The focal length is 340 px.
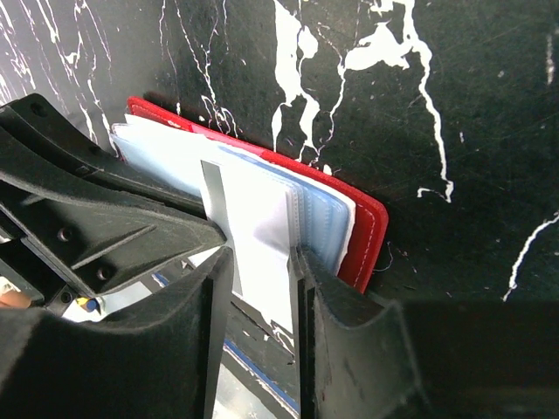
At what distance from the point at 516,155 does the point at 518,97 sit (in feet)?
0.046

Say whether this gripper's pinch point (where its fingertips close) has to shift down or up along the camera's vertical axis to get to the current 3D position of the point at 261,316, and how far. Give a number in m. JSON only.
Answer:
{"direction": "down", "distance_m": 0.052}

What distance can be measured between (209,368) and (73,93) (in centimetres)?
24.8

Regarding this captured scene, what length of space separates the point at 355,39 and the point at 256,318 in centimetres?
18.8

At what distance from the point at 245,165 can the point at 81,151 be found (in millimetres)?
95

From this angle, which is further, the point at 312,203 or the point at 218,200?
the point at 218,200

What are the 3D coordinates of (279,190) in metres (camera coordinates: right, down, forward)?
(0.000, -0.009, 0.136)

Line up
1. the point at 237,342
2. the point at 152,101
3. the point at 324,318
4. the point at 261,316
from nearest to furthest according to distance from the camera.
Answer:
the point at 324,318, the point at 152,101, the point at 261,316, the point at 237,342

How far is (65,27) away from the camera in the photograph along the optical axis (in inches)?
8.39

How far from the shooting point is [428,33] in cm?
8.3

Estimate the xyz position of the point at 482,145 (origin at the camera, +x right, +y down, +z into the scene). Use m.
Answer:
(0.052, -0.017, 0.087)

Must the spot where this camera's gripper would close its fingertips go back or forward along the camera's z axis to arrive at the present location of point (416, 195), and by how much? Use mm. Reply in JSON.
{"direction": "back", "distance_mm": 43}

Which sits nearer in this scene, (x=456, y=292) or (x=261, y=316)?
(x=456, y=292)

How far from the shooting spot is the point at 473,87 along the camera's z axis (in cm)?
8.2

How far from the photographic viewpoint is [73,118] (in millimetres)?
286

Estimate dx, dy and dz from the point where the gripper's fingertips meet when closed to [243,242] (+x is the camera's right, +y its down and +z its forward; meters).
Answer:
(-0.010, -0.002, 0.022)

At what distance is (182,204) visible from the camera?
0.585ft

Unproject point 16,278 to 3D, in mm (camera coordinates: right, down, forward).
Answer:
(-131, 33, 169)

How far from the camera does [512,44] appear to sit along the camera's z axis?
0.241ft

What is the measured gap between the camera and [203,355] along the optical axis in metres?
0.097

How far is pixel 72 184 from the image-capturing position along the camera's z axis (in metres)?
0.160

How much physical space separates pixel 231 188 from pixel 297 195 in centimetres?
3.7

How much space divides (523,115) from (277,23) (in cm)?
7.6

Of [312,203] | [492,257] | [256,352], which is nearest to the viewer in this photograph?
[492,257]

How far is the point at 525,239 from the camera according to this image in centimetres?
9.1

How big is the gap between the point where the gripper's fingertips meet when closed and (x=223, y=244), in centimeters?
4.0
